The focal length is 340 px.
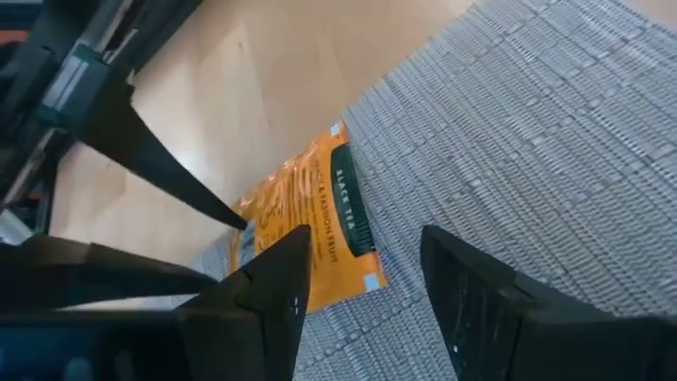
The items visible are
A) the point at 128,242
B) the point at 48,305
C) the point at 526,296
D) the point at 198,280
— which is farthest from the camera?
the point at 128,242

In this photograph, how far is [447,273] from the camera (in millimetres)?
91

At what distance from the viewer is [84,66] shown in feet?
0.366

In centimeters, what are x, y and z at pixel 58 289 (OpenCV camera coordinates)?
(-9.5, 3.3, 11.5)

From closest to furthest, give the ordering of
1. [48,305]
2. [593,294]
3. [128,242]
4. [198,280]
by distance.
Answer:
1. [593,294]
2. [48,305]
3. [198,280]
4. [128,242]

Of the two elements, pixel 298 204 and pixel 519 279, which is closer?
pixel 519 279

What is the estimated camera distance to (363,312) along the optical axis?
0.124 m

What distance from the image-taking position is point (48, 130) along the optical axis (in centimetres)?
10.9

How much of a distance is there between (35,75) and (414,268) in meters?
0.135

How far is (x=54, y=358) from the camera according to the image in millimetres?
37

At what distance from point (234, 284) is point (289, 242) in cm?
2.4

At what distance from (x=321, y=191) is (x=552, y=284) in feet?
0.277

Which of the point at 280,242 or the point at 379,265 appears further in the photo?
the point at 379,265

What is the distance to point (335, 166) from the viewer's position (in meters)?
0.139

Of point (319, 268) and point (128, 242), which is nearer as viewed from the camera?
point (319, 268)

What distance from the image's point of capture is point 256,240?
0.154m

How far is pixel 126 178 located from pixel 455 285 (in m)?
0.274

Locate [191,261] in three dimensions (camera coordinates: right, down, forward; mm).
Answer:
(-81, 39, 190)

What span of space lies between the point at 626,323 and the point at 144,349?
56 millimetres

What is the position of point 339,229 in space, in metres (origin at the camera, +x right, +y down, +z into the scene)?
(0.001, 0.014, 0.131)

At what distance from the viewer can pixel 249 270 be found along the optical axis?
74mm

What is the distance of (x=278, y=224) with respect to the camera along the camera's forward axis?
0.148 m
